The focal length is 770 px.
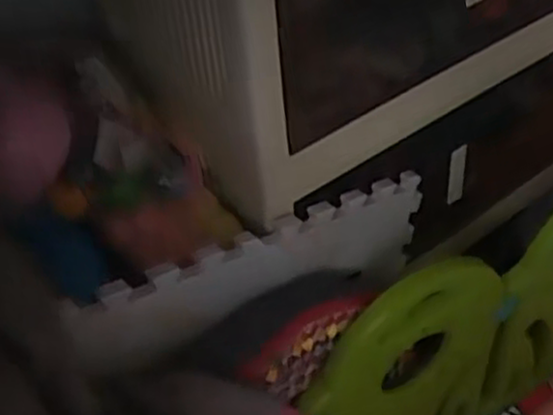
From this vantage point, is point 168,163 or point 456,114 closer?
point 168,163

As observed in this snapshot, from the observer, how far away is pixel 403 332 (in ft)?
3.47

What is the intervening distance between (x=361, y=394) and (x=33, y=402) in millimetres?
528

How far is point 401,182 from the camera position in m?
1.11

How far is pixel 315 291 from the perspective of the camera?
1076 mm

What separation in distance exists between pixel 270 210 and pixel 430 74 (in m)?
0.32

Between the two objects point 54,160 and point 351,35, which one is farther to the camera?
point 351,35

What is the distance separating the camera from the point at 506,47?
1.15 metres

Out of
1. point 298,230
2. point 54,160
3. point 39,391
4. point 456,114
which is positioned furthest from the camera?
point 456,114

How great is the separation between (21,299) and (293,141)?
366mm

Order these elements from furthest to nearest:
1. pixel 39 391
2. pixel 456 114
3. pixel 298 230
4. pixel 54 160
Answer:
pixel 456 114 > pixel 298 230 > pixel 54 160 > pixel 39 391

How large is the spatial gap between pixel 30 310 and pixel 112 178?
0.783 ft

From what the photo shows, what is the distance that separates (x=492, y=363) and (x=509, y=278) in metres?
0.22

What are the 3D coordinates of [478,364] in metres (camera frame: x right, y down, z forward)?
(0.347, 0.270, 1.288)

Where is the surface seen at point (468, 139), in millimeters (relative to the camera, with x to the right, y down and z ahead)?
(306, -109, 1211)

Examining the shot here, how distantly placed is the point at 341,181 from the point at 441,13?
0.26m

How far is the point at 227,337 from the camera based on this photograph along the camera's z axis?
3.215 feet

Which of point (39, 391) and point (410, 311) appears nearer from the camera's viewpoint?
point (39, 391)

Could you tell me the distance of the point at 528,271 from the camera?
119.0cm

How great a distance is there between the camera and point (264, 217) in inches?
38.41

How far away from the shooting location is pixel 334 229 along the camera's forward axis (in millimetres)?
1055

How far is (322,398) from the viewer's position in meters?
1.06

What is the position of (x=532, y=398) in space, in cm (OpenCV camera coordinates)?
(53.8, 40.1, 155.0)
